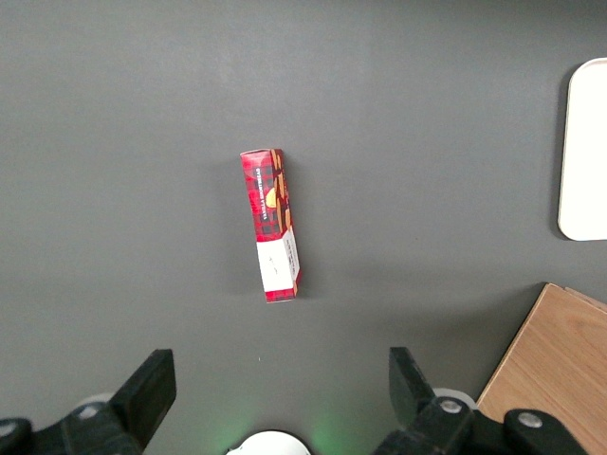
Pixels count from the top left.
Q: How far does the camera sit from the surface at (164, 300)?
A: 64.0cm.
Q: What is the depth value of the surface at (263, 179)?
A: 49.2cm.
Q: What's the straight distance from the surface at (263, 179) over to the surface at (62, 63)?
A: 37.8cm.
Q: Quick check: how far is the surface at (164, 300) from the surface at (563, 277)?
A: 66.9cm.
